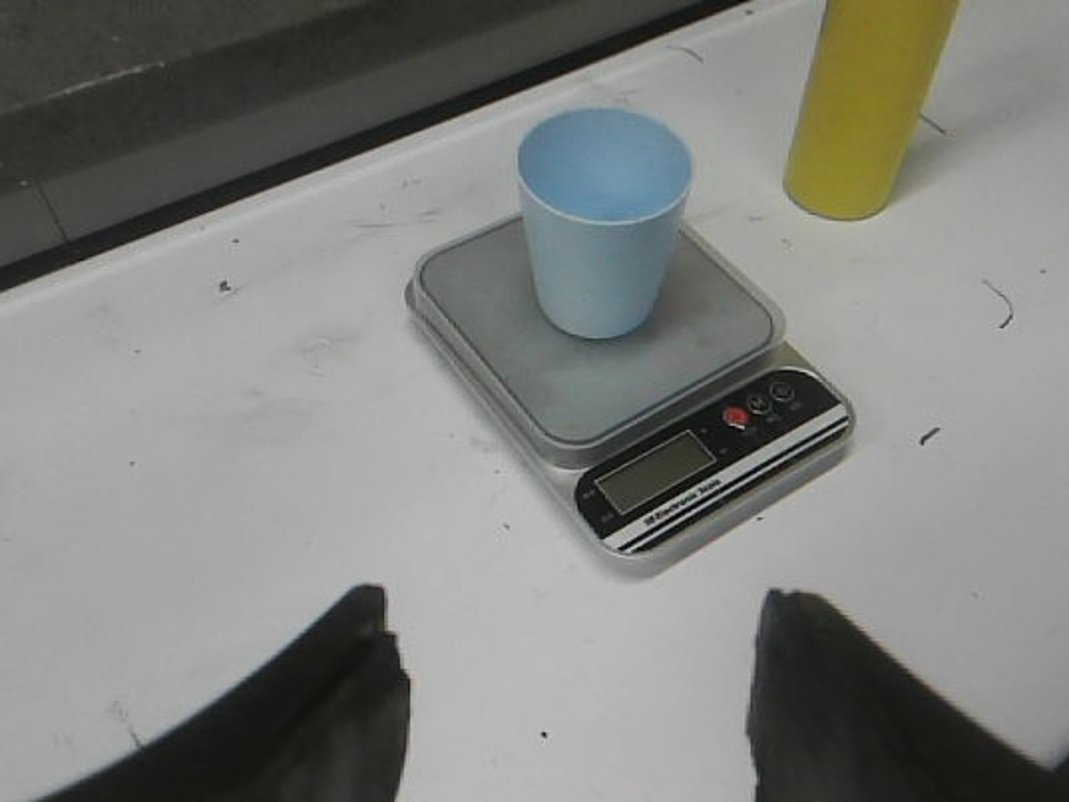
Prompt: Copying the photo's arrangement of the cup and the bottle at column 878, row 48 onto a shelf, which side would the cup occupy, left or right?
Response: Left

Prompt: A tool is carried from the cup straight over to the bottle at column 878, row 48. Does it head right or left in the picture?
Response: Right

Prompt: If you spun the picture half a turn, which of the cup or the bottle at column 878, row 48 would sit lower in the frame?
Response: The bottle

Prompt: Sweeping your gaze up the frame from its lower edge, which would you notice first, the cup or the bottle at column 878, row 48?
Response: The cup

